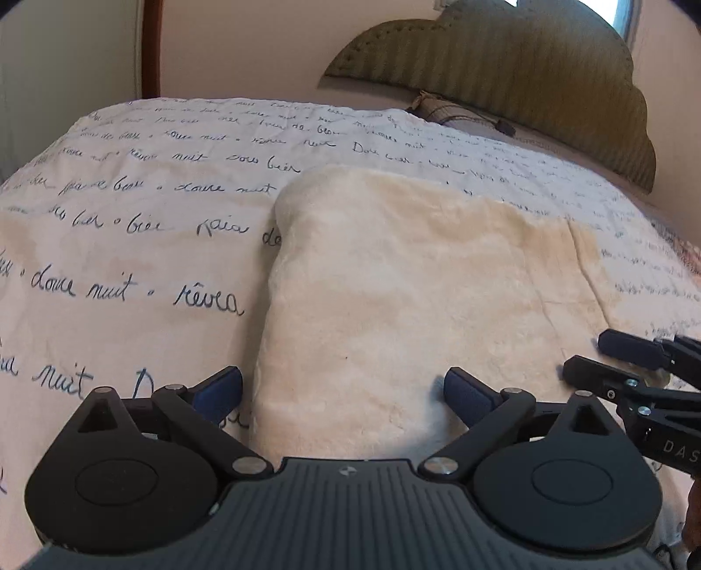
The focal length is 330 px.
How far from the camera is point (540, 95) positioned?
43.18 inches

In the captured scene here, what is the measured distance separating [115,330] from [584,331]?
0.979 ft

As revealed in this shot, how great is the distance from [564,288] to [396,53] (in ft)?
4.109

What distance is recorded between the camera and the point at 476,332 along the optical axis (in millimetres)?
171

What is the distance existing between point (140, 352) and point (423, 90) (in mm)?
1386

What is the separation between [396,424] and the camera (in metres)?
0.121

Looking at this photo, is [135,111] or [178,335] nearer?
[178,335]

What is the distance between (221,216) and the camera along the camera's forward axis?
0.237m

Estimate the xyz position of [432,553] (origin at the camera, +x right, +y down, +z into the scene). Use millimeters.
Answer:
(14, 42, 40)

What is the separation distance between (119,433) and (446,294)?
168mm

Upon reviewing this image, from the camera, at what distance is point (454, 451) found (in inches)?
2.60

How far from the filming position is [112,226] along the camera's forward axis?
0.680 feet

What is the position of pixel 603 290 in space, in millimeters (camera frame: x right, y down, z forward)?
(211, -5, 205)

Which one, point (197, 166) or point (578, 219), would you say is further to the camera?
point (578, 219)

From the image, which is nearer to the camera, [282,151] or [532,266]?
[532,266]

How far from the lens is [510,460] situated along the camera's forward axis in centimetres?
5.9

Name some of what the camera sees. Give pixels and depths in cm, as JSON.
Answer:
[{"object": "green padded headboard", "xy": [526, 79], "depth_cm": 105.2}, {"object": "white cover", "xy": [132, 219], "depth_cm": 21.7}]

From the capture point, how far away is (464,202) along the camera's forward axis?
0.755 feet
